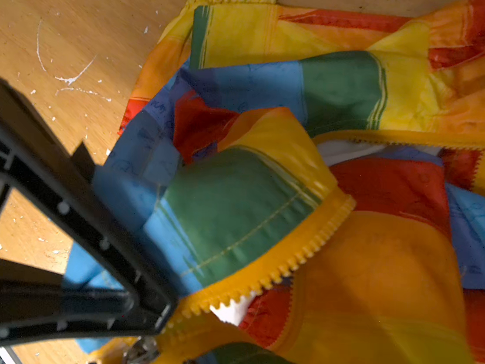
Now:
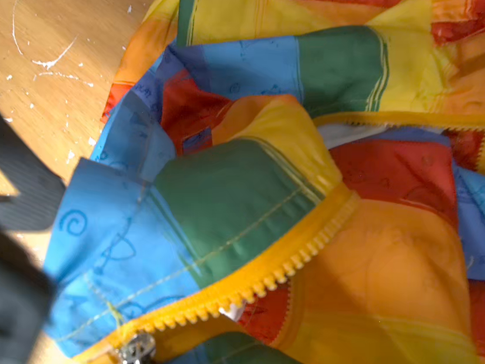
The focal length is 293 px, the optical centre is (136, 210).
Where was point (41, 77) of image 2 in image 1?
[62, 92]
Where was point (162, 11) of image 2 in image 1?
[176, 33]
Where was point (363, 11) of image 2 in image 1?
[366, 35]
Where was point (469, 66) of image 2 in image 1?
[466, 88]
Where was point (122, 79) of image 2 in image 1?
[138, 95]
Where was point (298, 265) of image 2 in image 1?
[294, 267]
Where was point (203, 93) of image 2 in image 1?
[210, 110]
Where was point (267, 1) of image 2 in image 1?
[275, 26]
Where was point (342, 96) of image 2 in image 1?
[344, 115]
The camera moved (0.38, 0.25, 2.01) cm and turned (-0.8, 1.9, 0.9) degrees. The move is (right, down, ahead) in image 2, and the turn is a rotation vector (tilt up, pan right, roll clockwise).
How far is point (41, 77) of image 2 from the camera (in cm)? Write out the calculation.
Same point in image 1: (62, 92)
Lens distortion: small, but non-square pixels can throw off triangulation
Estimated depth: about 32.0 cm
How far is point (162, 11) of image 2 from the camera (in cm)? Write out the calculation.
Same point in image 1: (176, 33)
Lens distortion: small, but non-square pixels can throw off triangulation
Estimated depth: about 27.4 cm
